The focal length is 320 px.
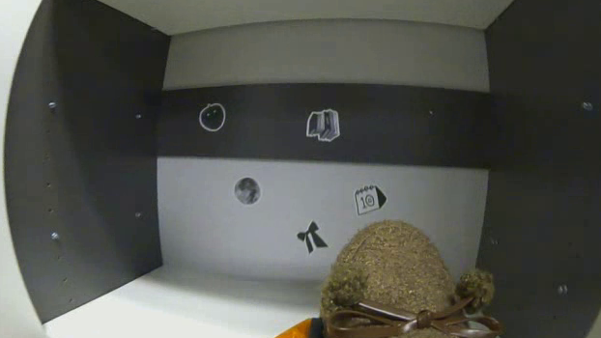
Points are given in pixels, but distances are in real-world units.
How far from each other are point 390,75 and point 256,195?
0.262 metres

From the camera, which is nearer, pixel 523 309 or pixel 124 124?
pixel 523 309

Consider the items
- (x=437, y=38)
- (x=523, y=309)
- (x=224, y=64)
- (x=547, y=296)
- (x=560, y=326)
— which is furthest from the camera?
(x=224, y=64)

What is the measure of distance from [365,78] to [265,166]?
193 mm

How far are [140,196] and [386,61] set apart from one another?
1.378ft

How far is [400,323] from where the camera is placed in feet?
0.352

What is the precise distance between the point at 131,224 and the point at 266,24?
395 millimetres

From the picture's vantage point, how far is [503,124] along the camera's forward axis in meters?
0.317

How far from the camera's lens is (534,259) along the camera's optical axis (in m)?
0.218

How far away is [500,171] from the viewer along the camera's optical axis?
1.069 feet

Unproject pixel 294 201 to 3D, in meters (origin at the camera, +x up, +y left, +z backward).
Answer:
(-0.050, 0.009, -0.414)

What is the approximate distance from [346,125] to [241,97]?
15.8 centimetres

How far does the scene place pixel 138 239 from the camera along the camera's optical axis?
1.366 feet

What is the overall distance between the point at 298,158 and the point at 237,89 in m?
0.148

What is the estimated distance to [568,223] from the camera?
0.571ft

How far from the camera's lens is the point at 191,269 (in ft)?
1.497

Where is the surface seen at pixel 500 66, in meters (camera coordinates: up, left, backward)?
(0.155, -0.253, -0.316)

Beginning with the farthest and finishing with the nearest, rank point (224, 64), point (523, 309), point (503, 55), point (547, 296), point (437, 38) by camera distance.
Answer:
point (224, 64) > point (437, 38) > point (503, 55) > point (523, 309) > point (547, 296)

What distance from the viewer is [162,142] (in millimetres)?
457

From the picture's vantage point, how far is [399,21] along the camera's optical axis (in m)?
0.384

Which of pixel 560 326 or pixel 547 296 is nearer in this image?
pixel 560 326

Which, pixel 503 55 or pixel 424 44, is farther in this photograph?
pixel 424 44

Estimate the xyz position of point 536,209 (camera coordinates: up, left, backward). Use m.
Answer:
(-0.042, -0.227, -0.231)
